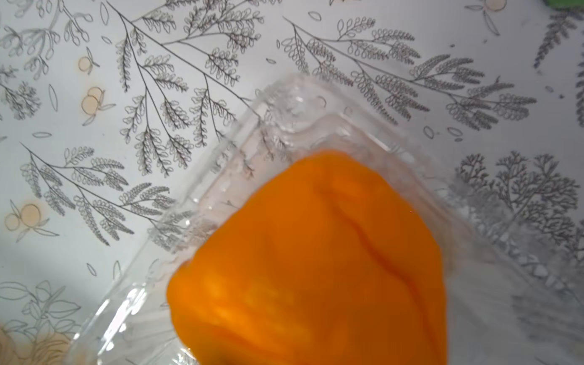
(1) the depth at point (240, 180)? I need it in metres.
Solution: 0.130 metres
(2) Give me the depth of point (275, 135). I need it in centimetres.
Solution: 13.1 centimetres
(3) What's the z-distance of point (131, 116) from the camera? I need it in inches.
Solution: 5.5 inches
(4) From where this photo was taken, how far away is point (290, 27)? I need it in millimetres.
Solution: 137 millimetres
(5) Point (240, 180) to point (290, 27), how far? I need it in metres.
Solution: 0.070 metres
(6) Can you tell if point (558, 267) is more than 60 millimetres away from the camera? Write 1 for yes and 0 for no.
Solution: 1
